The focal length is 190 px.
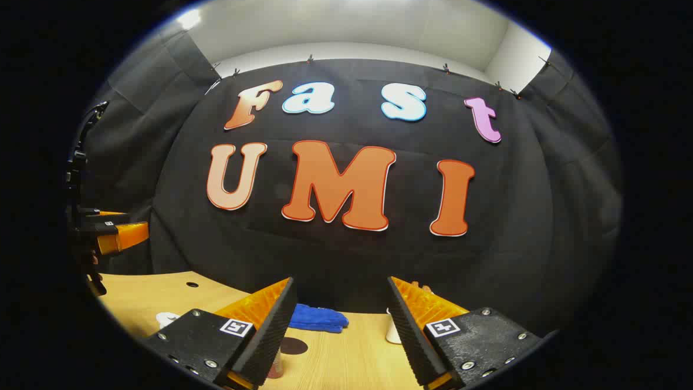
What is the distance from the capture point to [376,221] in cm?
57.4

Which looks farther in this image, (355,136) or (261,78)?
(261,78)

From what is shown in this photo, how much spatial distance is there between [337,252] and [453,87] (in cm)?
104.1

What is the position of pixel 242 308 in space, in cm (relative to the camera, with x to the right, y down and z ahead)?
(-6.3, 7.8, 8.1)

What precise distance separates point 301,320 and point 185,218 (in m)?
0.700

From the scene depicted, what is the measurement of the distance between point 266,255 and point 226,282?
0.278 metres

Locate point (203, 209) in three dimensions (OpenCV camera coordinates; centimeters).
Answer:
(-59.8, 6.8, 62.4)

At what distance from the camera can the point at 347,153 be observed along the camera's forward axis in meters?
0.634

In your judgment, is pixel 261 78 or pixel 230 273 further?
pixel 261 78

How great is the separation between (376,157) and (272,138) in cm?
41.3

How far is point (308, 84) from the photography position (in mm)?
785

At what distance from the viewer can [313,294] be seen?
56.9cm

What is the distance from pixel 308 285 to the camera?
574mm

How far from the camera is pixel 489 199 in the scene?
0.547 meters

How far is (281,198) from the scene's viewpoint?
2.042 ft

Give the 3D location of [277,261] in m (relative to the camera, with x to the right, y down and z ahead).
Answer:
(-0.243, 0.263, 0.594)

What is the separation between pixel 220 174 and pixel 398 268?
0.788m

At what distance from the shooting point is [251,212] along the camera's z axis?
62.0 centimetres

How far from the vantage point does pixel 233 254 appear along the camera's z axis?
23.50 inches

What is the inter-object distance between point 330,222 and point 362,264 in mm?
188
